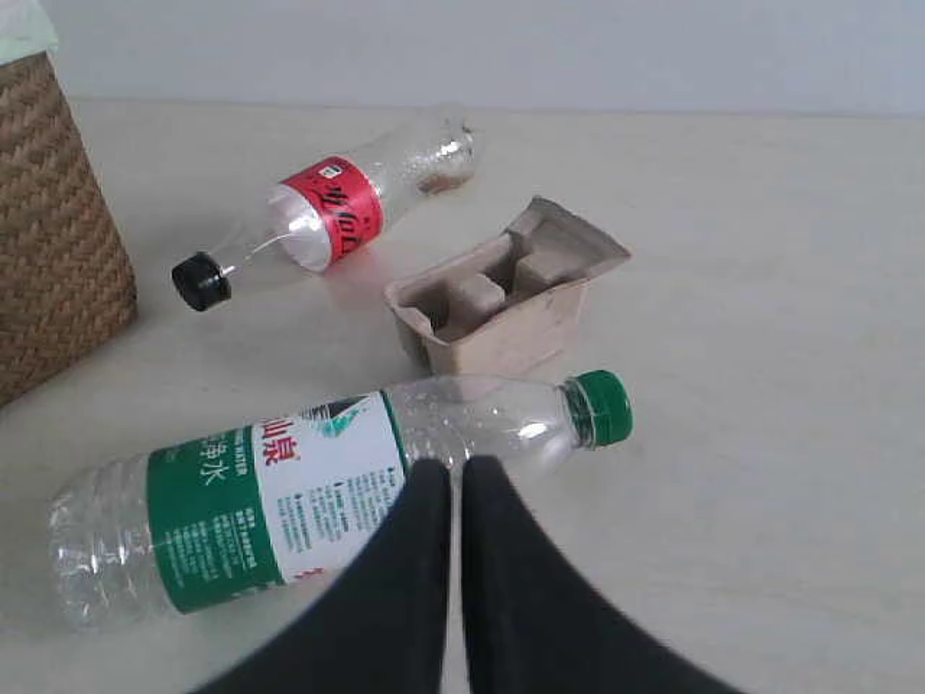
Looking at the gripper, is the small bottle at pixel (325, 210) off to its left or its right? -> Left.
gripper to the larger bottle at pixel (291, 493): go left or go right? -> Left.
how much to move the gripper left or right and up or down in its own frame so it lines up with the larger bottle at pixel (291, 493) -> 6.0 centimeters left; 7.9 centimeters down.
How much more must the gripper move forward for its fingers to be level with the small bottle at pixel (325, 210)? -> Around 33.1 centimeters.
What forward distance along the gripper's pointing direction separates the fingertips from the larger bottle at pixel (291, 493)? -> Around 12.1 centimeters.
